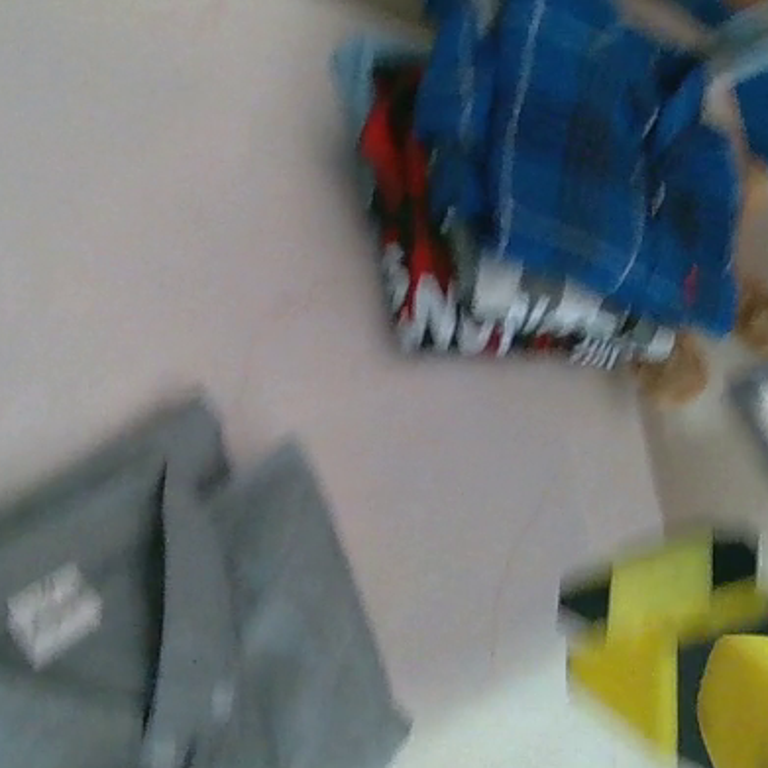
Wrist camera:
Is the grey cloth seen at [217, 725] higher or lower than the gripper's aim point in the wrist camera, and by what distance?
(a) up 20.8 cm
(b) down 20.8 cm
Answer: b
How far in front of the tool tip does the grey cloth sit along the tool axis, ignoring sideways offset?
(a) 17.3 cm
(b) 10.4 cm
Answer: a
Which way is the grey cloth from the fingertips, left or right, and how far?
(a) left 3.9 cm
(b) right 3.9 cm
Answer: a
